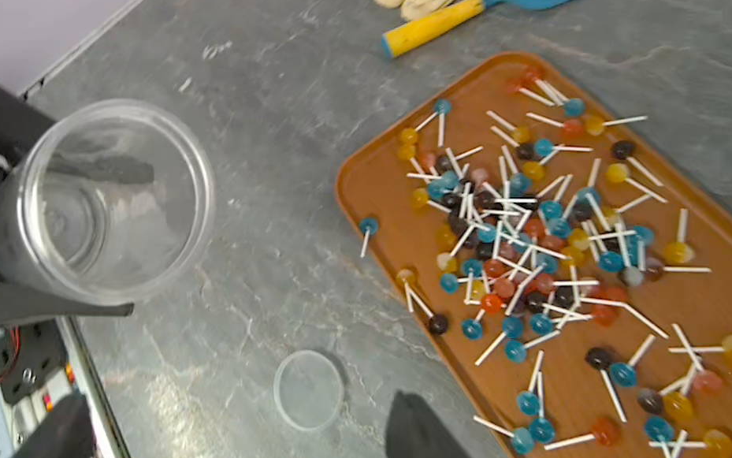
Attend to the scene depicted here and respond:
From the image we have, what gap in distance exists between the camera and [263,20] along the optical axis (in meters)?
0.591

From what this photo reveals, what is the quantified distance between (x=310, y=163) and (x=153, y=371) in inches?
9.20

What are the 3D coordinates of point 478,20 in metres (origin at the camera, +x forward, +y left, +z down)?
(0.551, -0.110, -0.198)

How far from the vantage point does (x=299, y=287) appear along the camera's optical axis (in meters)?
0.489

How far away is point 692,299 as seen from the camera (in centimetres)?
45.1

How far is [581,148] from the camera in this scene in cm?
49.2

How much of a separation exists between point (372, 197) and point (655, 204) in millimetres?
211

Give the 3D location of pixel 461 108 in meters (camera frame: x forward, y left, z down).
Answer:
(0.520, -0.085, -0.107)

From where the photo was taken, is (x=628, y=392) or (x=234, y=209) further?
(x=234, y=209)

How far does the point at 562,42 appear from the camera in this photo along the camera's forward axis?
532 millimetres

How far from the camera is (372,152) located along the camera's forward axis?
1.695 ft

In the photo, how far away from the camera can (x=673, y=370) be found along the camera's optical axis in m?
0.440

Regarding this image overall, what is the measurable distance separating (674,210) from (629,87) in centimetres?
10.6

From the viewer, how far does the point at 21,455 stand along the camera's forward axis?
2.85 inches

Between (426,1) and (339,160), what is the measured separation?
0.185 m

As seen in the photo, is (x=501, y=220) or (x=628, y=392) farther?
(x=501, y=220)

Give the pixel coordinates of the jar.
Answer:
(112,201)

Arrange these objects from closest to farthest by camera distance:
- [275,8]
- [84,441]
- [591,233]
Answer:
[84,441]
[591,233]
[275,8]
